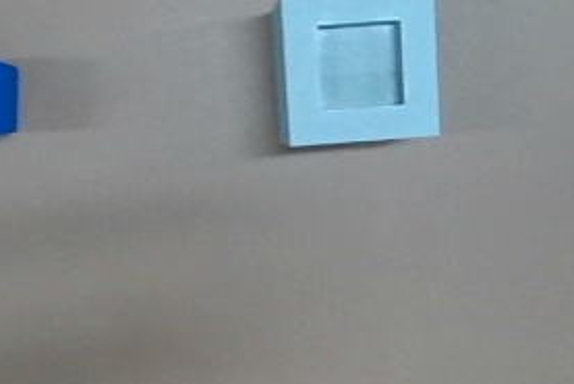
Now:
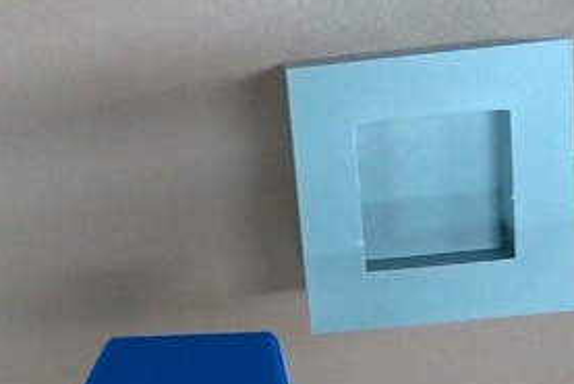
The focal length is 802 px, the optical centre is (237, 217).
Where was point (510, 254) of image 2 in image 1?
[402, 102]
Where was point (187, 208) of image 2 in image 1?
[207, 101]
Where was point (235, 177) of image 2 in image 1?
[238, 82]
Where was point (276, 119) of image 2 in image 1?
[264, 46]
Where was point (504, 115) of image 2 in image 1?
[397, 24]
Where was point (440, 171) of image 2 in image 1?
[363, 57]
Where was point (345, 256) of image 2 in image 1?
[310, 101]
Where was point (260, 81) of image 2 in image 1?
[255, 22]
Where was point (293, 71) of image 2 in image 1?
out of view
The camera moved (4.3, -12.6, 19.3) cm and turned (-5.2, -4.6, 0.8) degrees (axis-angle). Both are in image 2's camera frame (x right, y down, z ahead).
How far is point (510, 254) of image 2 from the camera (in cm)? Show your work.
Same point in image 1: (402, 102)
Lens distortion: small
Without the rotation = (402, 102) rotated by (5.2, 4.6, -0.8) degrees = (472, 20)
Disparity in y = 20 - 254 = -234 px
Pixels from centre = 20 - 217 = -197 px
Depth = (focal length × move down - pixels from centre × move ahead) / disparity = (802 × (-12.6) - (-197) × 19.3) / (-234) = (-10105.2 - (-3802.1)) / (-234) = -6303.1 / (-234) = 26.9 cm
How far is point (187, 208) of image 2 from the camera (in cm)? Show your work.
Same point in image 1: (207, 101)
Lens distortion: small
Without the rotation = (207, 101) rotated by (5.2, 4.6, -0.8) degrees = (269, 25)
Disparity in y = 25 - 208 = -183 px
Pixels from centre = 25 - 217 = -192 px
Depth = (focal length × move down - pixels from centre × move ahead) / disparity = (802 × (-12.6) - (-192) × 19.3) / (-183) = (-10105.2 - (-3705.6)) / (-183) = -6399.6 / (-183) = 35.0 cm
